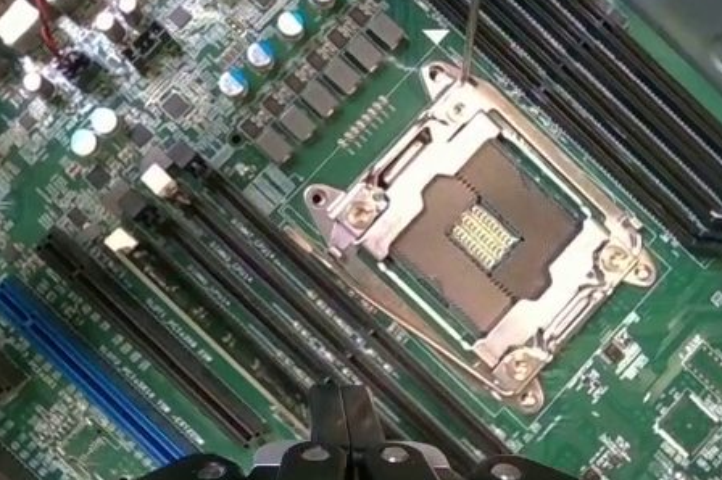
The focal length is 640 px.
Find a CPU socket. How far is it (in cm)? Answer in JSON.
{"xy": [476, 202], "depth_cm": 20.6}
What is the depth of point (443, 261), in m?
0.203
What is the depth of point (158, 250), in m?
0.200
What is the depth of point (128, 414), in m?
0.190
